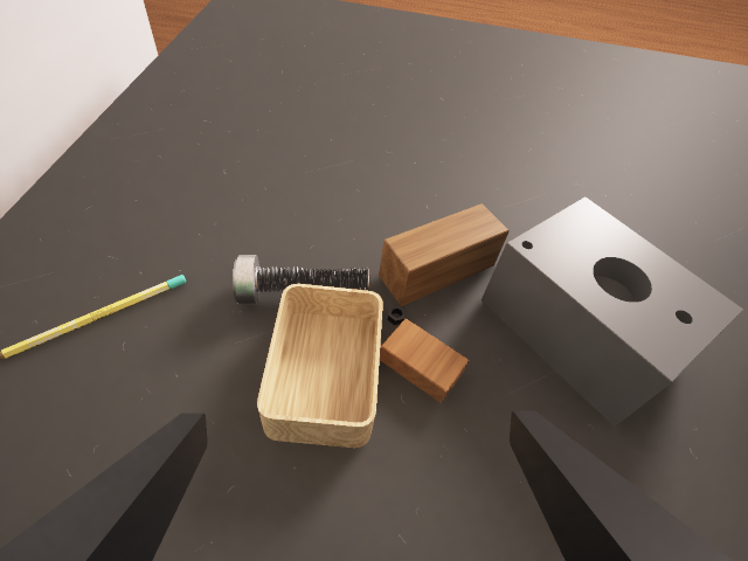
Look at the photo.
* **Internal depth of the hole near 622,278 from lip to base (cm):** 2
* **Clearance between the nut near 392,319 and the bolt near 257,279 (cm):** 2
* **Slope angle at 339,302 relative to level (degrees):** 90
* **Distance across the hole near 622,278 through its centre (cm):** 4
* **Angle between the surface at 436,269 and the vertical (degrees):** 0
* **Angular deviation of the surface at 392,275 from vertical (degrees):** 0
